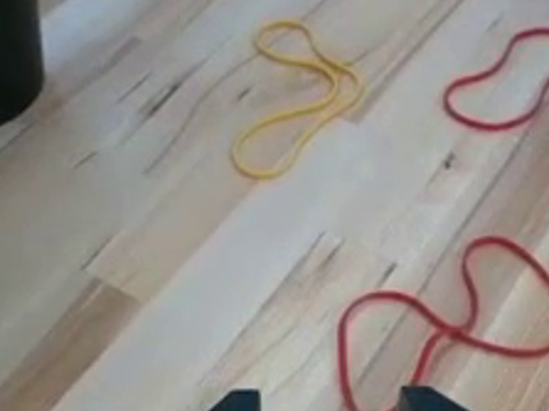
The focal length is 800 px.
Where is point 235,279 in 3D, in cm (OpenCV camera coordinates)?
(-1.8, 3.4, 35.8)

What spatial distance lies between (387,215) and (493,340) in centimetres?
8.1

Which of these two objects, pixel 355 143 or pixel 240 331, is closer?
pixel 240 331

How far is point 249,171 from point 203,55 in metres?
0.100

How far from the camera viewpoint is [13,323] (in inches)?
13.66

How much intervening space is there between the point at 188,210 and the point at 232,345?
81 mm

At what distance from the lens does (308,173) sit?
40.0cm

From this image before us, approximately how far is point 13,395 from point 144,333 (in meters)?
0.059

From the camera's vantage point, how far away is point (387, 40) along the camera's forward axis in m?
0.466

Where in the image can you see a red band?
[459,328]

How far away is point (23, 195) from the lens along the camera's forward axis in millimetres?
399

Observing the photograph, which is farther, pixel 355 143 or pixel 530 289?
pixel 355 143

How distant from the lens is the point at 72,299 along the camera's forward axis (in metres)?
0.355

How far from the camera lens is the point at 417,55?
0.456m

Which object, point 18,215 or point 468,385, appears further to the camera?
point 18,215

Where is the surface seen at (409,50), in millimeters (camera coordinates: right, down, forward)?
(76, -86, 460)

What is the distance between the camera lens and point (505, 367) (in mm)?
320

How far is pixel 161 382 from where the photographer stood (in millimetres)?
324
